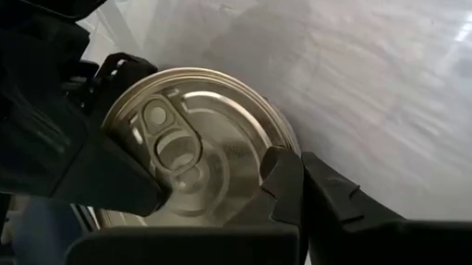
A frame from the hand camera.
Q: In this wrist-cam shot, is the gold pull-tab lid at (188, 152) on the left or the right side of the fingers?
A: left
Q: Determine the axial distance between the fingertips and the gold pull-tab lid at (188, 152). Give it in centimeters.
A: 1.7 centimetres
